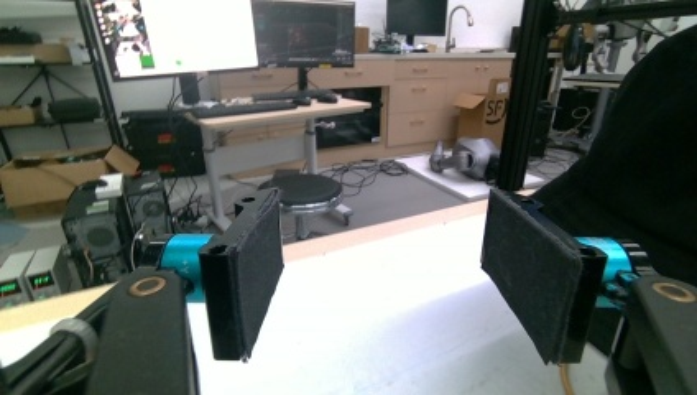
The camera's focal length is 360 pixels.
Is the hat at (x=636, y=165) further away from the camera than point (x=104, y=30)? Nope.
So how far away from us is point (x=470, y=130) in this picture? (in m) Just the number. 3.105
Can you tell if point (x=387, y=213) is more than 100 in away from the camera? Nope.
